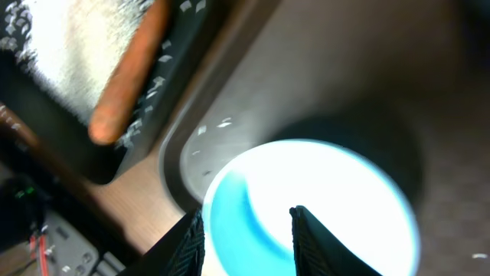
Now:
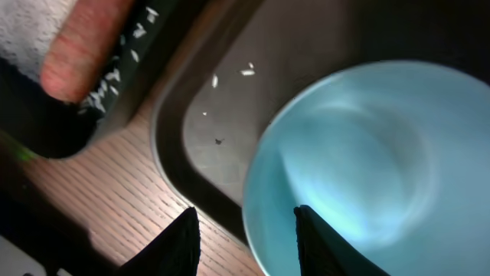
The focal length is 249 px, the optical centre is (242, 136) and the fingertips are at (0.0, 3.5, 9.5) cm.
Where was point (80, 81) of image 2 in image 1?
[114, 131]
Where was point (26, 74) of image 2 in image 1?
[82, 122]
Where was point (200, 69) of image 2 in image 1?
[191, 120]
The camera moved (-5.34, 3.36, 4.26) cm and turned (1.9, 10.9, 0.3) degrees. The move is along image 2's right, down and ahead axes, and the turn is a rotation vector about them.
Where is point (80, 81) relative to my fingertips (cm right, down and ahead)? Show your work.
Match in image 1: (114, 131)
Lens distortion: small
Without the rotation = (114, 131) rotated by (-1.9, -10.9, -0.3) degrees = (47, 140)
Parallax in y = 140 - 81 = 59 px
Pixels from centre = 140 - 136 = 4 px
Depth = (focal length * move down - pixels from centre * move ahead) / parallax = (249 * 3.36 - 4 * 4.26) / 59 = (836.64 - 17.04) / 59 = 819.6 / 59 = 13.9 cm
Right of the camera = (x - centre x) * depth / focal length = (80 - 242) * 13.9 / 249 = -9.0 cm
Down from the camera = (y - centre y) * depth / focal length = (81 - 136) * 13.9 / 249 = -3.1 cm
Offset = (right, down, depth) - fingertips = (-9.0, -3.1, 13.9) - (0.0, 3.5, 9.5) = (-9.0, -6.6, 4.4) cm
Is that point where the fingertips would close? no
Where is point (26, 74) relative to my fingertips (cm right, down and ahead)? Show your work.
Match in image 1: (82, 122)
Lens distortion: small
Without the rotation = (82, 122) rotated by (-1.9, -10.9, -0.3) degrees = (5, 130)
Parallax in y = 130 - 74 = 56 px
Pixels from centre = 130 - 136 = -6 px
Depth = (focal length * move down - pixels from centre * move ahead) / parallax = (249 * 3.36 - (-6) * 4.26) / 56 = (836.64 - (-25.56)) / 56 = 862.2 / 56 = 15.4 cm
Right of the camera: about -13.5 cm
Down from the camera: about -3.9 cm
Offset = (right, down, depth) - fingertips = (-13.5, -3.9, 15.4) - (0.0, 3.5, 9.5) = (-13.5, -7.4, 5.9) cm
Is that point where the fingertips would close? no
